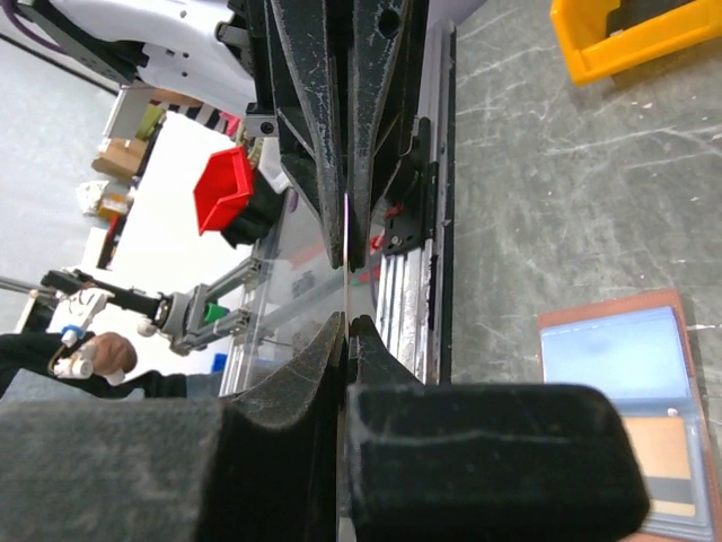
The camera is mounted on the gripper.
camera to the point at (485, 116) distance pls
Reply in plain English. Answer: About 52.7 cm from the camera.
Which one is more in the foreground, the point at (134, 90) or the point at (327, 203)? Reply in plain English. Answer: The point at (327, 203) sits closer.
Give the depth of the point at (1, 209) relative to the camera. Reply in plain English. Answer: 247.8 cm, roughly.
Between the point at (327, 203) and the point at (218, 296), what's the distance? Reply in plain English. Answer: I'd say 101.8 cm.
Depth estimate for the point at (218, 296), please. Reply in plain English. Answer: Roughly 109.2 cm.
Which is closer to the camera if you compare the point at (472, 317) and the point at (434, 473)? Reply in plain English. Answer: Pretty sure it's the point at (434, 473).
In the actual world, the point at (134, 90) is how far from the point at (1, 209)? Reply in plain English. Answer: Estimated: 219.4 cm.
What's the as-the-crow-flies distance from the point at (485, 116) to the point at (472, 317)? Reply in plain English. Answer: They're about 24.9 cm apart.
